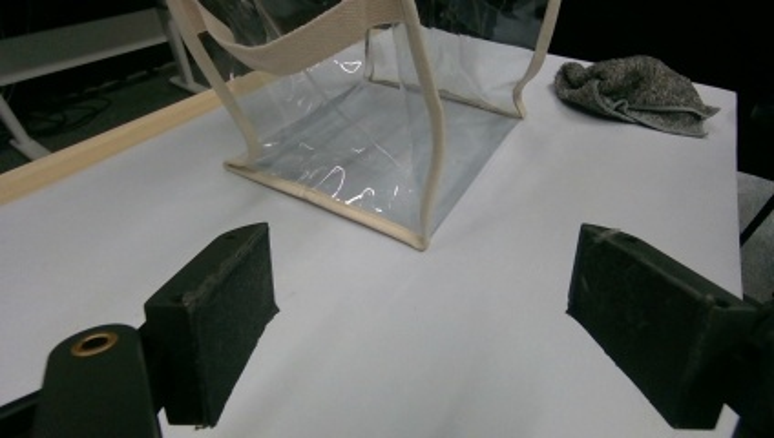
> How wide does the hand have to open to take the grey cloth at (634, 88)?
I'd say 7.8 cm.
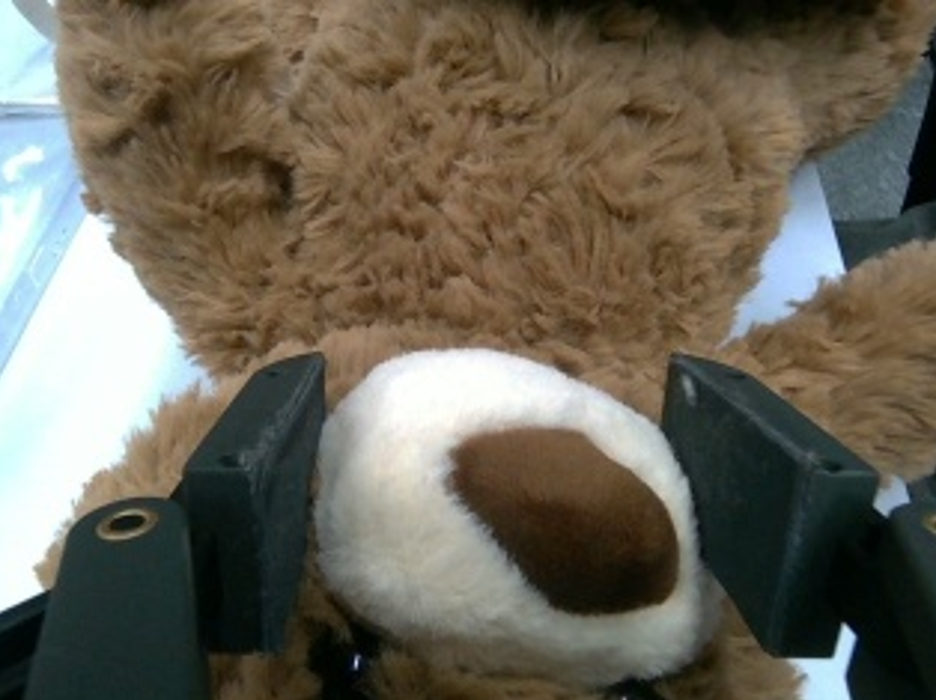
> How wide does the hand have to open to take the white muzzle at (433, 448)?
I'd say 5.2 cm.
